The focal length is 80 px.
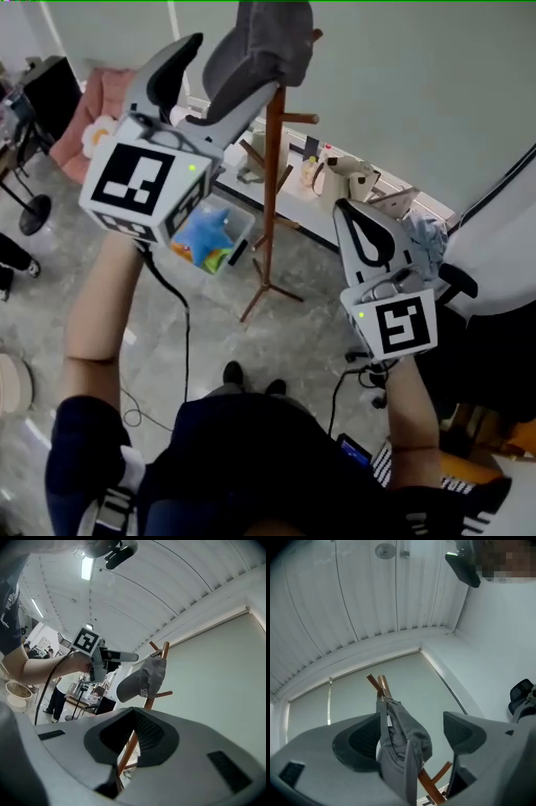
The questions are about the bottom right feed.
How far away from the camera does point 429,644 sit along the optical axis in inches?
50.03

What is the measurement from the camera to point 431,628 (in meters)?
1.480

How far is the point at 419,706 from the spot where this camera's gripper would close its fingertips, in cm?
90.6

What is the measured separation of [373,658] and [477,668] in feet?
5.723

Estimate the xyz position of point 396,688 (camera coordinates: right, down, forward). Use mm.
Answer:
(-91, 218, 1076)

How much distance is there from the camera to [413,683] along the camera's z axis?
1.109 metres

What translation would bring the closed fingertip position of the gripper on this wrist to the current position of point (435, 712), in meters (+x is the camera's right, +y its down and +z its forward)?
(0.374, 0.439, 0.750)

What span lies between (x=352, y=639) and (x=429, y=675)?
57.85 inches

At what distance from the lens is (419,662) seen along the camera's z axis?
1.330 meters

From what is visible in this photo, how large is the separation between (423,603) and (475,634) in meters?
1.194

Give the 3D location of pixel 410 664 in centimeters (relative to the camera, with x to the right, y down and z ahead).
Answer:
(12.4, -13.6, 130.6)

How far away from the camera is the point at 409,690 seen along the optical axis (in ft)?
3.450

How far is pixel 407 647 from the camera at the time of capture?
1.421 metres

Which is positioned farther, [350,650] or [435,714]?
[350,650]

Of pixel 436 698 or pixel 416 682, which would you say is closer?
pixel 436 698

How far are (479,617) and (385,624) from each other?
174.6cm

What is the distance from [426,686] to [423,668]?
0.310 metres

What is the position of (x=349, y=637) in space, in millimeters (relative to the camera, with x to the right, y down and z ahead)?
(-948, -615, 1210)

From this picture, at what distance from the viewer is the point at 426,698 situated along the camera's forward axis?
972 mm

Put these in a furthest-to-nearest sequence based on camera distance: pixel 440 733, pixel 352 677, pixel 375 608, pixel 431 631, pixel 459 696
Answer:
1. pixel 431 631
2. pixel 352 677
3. pixel 375 608
4. pixel 459 696
5. pixel 440 733

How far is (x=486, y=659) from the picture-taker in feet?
3.308

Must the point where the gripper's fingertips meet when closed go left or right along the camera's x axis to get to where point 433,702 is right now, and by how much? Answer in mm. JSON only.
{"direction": "right", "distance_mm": 368}

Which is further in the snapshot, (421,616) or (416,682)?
(421,616)

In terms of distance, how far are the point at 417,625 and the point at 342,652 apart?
1513 millimetres

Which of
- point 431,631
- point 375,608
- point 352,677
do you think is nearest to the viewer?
point 375,608

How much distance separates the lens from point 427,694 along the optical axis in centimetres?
99.8

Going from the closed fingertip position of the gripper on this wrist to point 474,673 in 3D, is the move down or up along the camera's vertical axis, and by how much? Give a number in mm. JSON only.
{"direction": "up", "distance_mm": 50}
